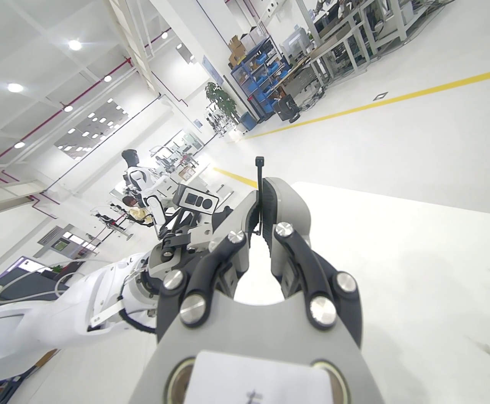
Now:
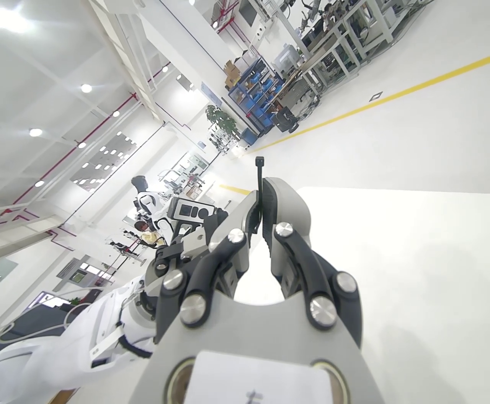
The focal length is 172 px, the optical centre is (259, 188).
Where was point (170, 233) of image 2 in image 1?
[159, 212]
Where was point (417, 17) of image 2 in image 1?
[435, 16]
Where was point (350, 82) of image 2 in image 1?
[357, 77]
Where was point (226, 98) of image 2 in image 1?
[228, 76]
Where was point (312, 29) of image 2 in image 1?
[326, 13]
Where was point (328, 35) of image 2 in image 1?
[342, 23]
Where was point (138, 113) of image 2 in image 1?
[132, 80]
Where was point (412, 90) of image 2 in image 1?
[417, 94]
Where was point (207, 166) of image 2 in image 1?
[202, 146]
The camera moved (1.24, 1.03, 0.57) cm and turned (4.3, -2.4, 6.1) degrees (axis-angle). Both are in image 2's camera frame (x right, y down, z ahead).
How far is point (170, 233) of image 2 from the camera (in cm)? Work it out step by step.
Same point in image 1: (159, 212)
Lens distortion: small
With the camera's turn undone = (159, 212) rotated by (-4.3, 2.4, -6.1) degrees = (171, 235)
Parallax in y = 235 - 233 = 2 px, too small to triangulate
Depth by eye ≈ 275.9 cm
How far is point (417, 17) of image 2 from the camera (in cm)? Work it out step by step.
Same point in image 1: (435, 16)
Lens distortion: small
With the camera's turn undone = (435, 16) rotated by (-4.3, 2.4, -6.1) degrees = (418, 17)
Parallax in x = 418 - 417 = 1 px, too small to triangulate
Depth by eye ≈ 263.8 cm
